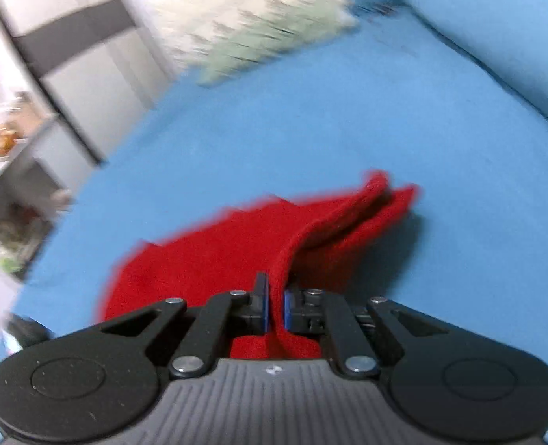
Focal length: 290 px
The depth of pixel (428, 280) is 9 inches.
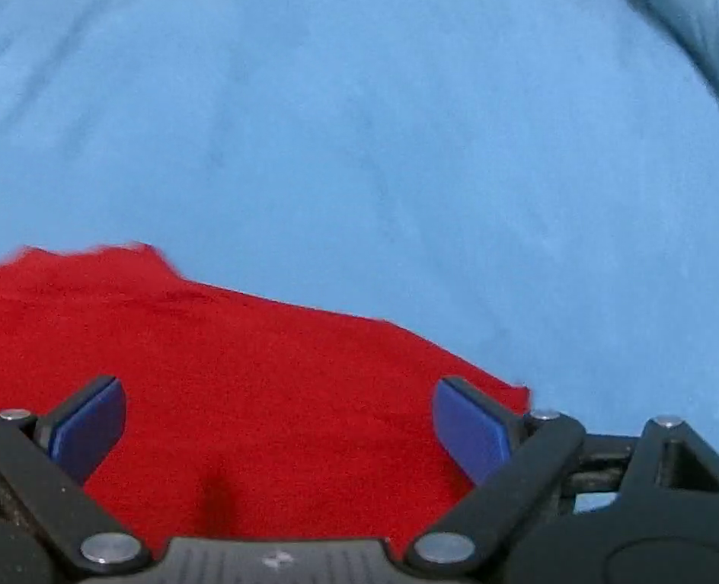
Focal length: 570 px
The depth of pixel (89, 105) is 15 inches.
